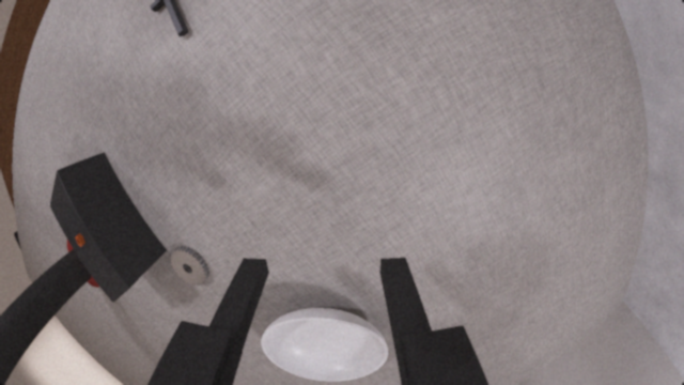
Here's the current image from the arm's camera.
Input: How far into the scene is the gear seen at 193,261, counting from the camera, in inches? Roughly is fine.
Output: 7 inches
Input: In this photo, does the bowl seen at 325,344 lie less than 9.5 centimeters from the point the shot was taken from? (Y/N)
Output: N
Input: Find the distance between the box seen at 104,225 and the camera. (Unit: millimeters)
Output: 137 millimeters
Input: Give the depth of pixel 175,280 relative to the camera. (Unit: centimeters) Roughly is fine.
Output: 21 centimeters
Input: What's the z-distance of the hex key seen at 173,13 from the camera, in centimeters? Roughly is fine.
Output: 11 centimeters
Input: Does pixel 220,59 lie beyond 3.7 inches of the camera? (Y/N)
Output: Y
